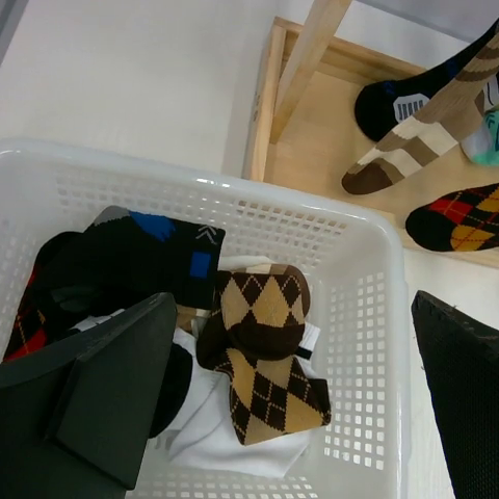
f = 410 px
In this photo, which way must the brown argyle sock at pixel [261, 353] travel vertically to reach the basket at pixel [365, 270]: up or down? up
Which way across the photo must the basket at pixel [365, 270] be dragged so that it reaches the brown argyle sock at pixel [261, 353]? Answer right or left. left
